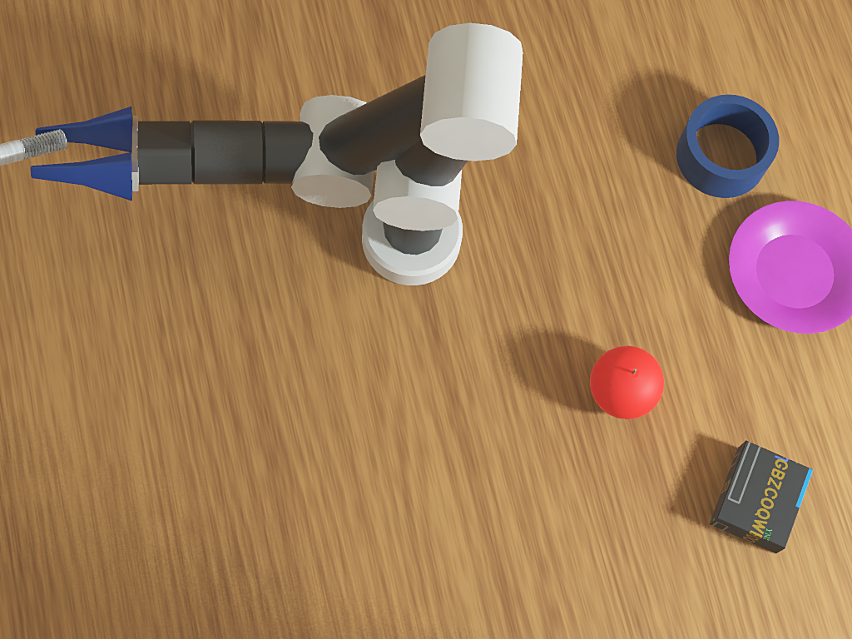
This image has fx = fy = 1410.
<question>Give me the depth of the bolt seen at (32, 146). Reply in plain English.</question>
<answer>Maybe 132 cm.</answer>
<question>How much distance separates the camera from the box seen at (761, 497)? Reply in plain English.</question>
<answer>The box seen at (761, 497) sits about 135 cm away.</answer>
<question>What distance separates the surface at (750, 229) from the camera? Reply in plain English.</question>
<answer>Close to 146 cm.</answer>
<question>Say which is nearer to the lens: the surface at (630, 52) or the surface at (175, 177). Reply in plain English.</question>
<answer>It's the surface at (175, 177).</answer>
<question>Depth to the plate seen at (795, 266), please. Reply in plain English.</question>
<answer>146 cm from the camera.</answer>
<question>What's the depth of the surface at (845, 290) in this frame? Reply in plain English.</question>
<answer>145 cm or so.</answer>
